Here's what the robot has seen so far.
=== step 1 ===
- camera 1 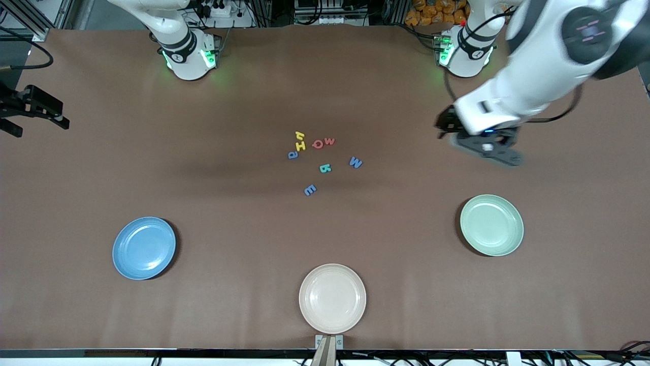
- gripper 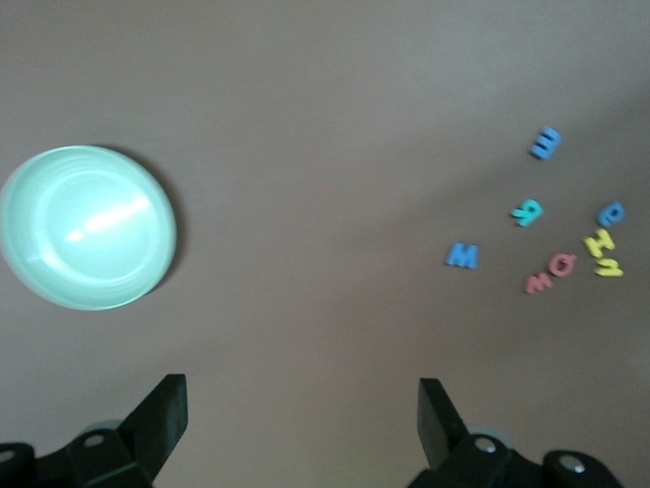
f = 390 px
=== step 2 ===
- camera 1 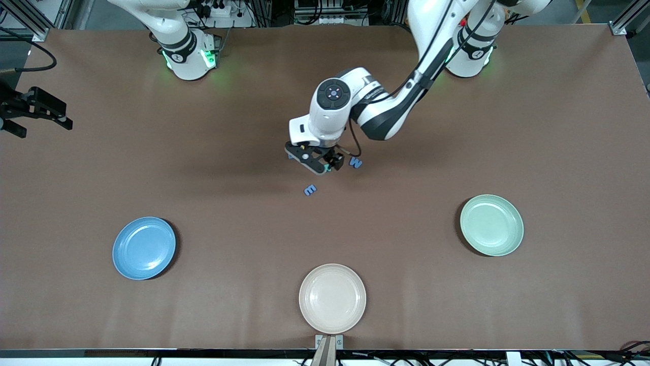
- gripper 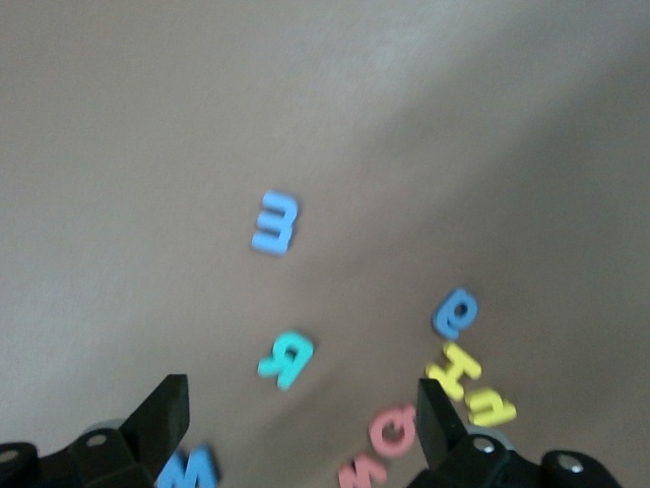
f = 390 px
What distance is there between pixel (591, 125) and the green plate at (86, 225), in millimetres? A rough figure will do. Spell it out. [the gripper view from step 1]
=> Six hundred seventy-three millimetres.
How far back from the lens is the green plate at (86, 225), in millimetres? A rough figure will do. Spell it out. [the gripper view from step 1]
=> Four hundred ninety-two millimetres.
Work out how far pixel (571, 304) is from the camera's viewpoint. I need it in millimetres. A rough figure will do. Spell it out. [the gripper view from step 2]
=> Two hundred ninety-seven millimetres.
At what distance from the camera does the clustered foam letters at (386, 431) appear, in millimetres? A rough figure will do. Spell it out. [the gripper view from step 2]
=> Two hundred eighty-seven millimetres.
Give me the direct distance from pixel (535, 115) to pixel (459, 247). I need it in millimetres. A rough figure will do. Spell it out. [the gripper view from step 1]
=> One hundred ninety-nine millimetres.
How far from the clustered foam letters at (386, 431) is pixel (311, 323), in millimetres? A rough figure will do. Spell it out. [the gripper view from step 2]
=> Ninety-nine millimetres.
